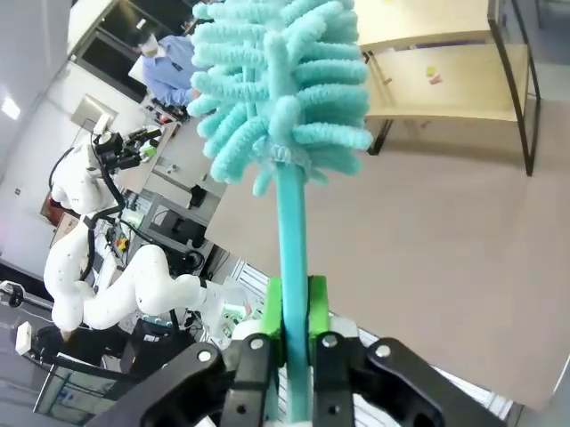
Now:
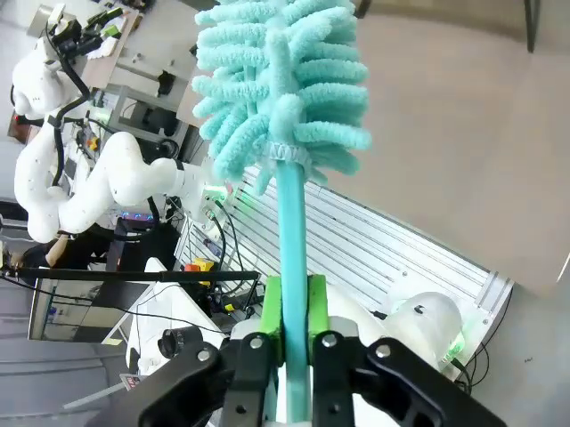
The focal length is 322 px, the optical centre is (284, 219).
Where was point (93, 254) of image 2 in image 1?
[107, 348]
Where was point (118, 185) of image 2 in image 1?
[144, 295]
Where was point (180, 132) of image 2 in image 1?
[206, 247]
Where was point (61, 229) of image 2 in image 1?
[83, 322]
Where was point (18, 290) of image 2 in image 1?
[28, 363]
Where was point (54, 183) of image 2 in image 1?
[82, 278]
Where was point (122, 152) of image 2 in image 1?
[150, 265]
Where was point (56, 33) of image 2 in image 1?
[100, 142]
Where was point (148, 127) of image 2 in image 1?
[177, 236]
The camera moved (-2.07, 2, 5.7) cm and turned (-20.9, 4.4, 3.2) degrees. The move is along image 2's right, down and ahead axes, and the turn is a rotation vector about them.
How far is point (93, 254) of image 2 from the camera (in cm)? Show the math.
Match in image 1: (107, 348)
Lens distortion: too large to triangulate
Estimated depth ≈ 248.6 cm
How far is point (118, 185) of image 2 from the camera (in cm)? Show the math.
Match in image 1: (144, 295)
Lens distortion: too large to triangulate
Estimated depth ≈ 78.4 cm
